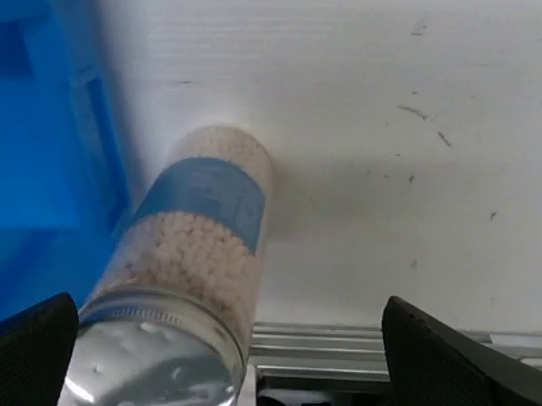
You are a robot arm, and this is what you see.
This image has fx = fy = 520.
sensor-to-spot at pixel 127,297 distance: 15 cm
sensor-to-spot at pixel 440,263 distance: 30 cm
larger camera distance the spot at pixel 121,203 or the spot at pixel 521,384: The spot at pixel 121,203
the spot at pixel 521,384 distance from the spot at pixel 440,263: 23 cm
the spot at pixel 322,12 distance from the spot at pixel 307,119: 5 cm
